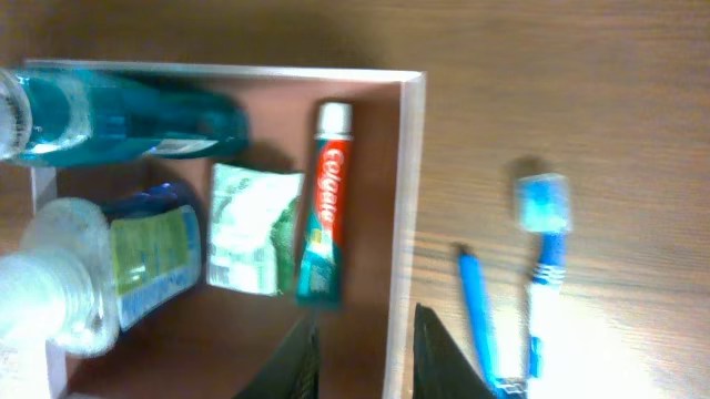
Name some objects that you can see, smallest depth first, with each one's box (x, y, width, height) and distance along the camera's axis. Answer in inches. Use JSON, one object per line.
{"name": "teal bottle", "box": [0, 69, 248, 98], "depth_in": 4.9}
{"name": "blue white toothbrush", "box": [517, 174, 54, 225], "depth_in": 9.1}
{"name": "white green packet", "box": [207, 164, 96, 132], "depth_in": 9.3}
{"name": "blue pen", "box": [458, 247, 42, 149], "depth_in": 9.8}
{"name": "red toothpaste tube", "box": [296, 102, 56, 205], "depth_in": 9.9}
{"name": "white box", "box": [28, 60, 397, 338], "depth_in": 11.1}

